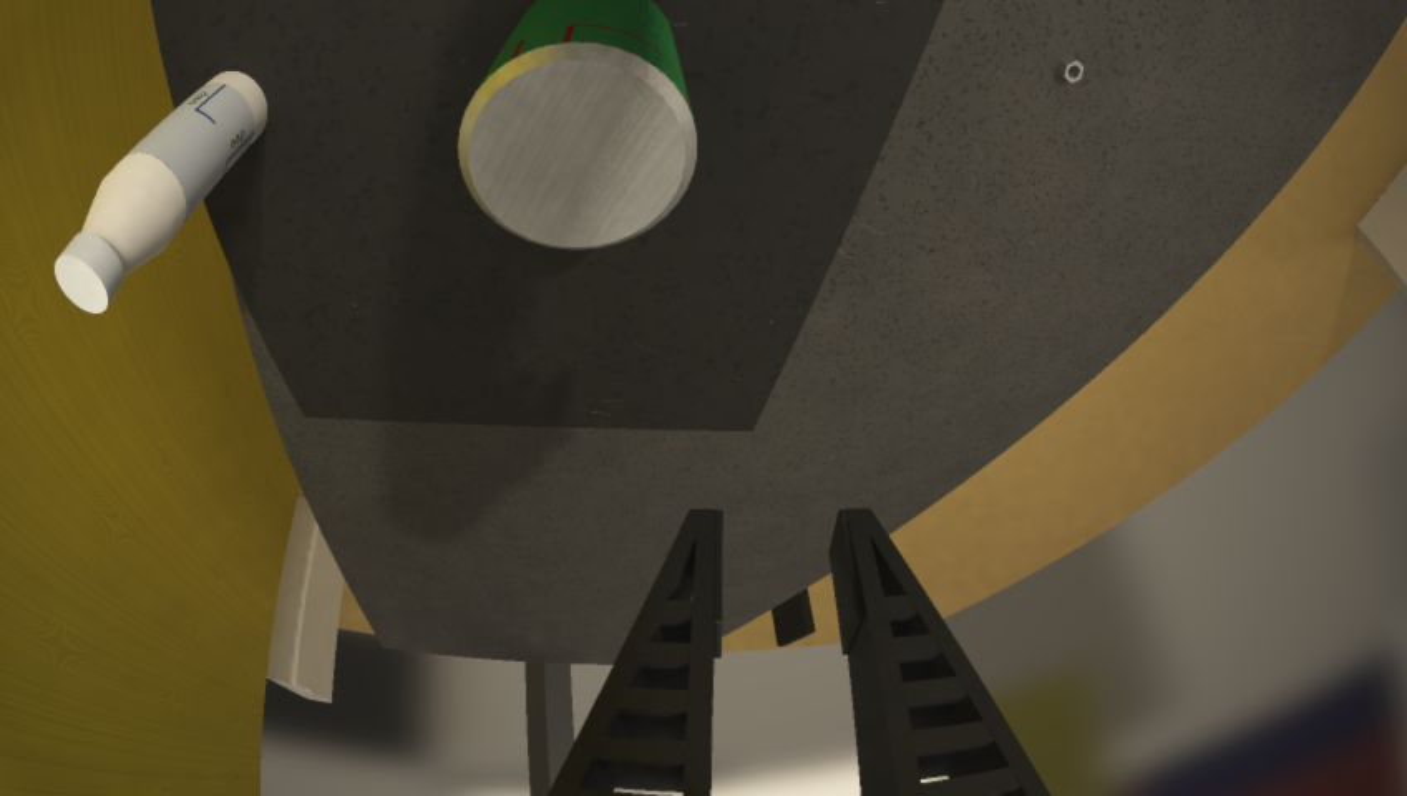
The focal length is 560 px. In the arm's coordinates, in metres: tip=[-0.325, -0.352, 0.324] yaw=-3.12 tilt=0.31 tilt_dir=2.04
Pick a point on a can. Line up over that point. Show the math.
Can: pixel (581, 125)
Spot straight below the gripper: (676, 59)
Offset right in the picture ~ -0.035 m
Offset up in the picture ~ 0.020 m (measured in the arm's xy plane; from this camera angle, the point appears below the landing spot)
Picture right, in the arm's axes = (cos(yaw), sin(yaw)) = (cos(-3.12), sin(-3.12)) = (-1.000, -0.022)
Picture up, in the arm's axes = (-sin(yaw), cos(yaw)) = (0.022, -1.000)
Move = offset right * picture right + offset up * picture up = -0.035 * (-1.000, -0.022) + 0.020 * (0.022, -1.000) = (0.035, -0.019) m
Goal = tip + move = (-0.325, -0.352) + (0.035, -0.019) = (-0.290, -0.371) m
Length of the move = sqrt(0.035**2 + (-0.019)**2) = 0.040 m
Lined up already (within 0.02 m)? 0.040 >= 0.02, so no
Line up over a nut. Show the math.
Nut: pixel (1074, 72)
Spot straight below the gripper: (676, 59)
Offset right in the picture ~ 0.223 m
Offset up in the picture ~ 0.008 m (measured in the arm's xy plane; from this camera angle, the point appears below the landing spot)
Picture right, in the arm's axes = (cos(yaw), sin(yaw)) = (cos(-3.12), sin(-3.12)) = (-1.000, -0.022)
Picture up, in the arm's axes = (-sin(yaw), cos(yaw)) = (0.022, -1.000)
Move = offset right * picture right + offset up * picture up = 0.223 * (-1.000, -0.022) + 0.008 * (0.022, -1.000) = (-0.223, -0.013) m
Goal = tip + move = (-0.325, -0.352) + (-0.223, -0.013) = (-0.548, -0.365) m
Length of the move = sqrt((-0.223)**2 + (-0.013)**2) = 0.223 m
Lined up already (within 0.02 m)? 0.223 >= 0.02, so no
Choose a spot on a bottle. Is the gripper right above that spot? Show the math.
Bottle: pixel (160, 188)
Spot straight below the gripper: (676, 59)
Offset right in the picture ~ -0.211 m
Offset up in the picture ~ 0.036 m (measured in the arm's xy plane; from this camera angle, the point appears below the landing spot)
Picture right, in the arm's axes = (cos(yaw), sin(yaw)) = (cos(-3.12), sin(-3.12)) = (-1.000, -0.022)
Picture up, in the arm's axes = (-sin(yaw), cos(yaw)) = (0.022, -1.000)
Move = offset right * picture right + offset up * picture up = -0.211 * (-1.000, -0.022) + 0.036 * (0.022, -1.000) = (0.212, -0.031) m
Goal = tip + move = (-0.325, -0.352) + (0.212, -0.031) = (-0.113, -0.383) m
Length of the move = sqrt(0.212**2 + (-0.031)**2) = 0.214 m
Lined up (within 0.02 m)? 0.214 >= 0.02, so no
